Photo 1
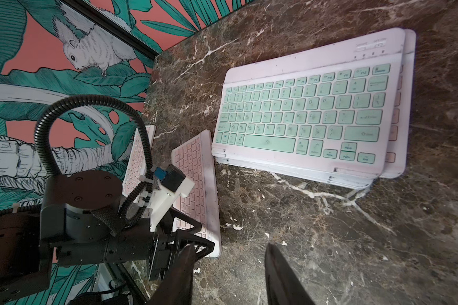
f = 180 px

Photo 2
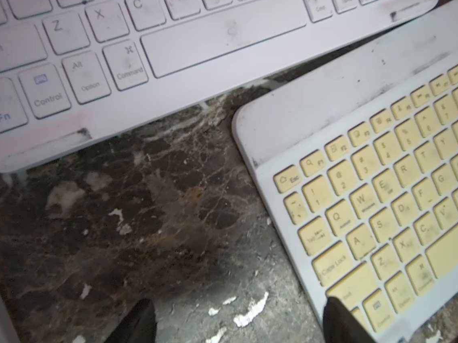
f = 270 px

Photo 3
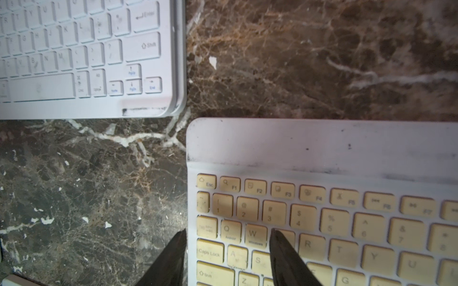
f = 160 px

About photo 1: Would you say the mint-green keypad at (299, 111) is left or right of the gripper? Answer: right
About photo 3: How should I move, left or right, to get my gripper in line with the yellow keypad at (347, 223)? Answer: right
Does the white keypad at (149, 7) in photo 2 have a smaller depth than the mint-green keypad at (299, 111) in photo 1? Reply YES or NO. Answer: YES
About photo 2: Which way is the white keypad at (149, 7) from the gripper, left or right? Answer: left
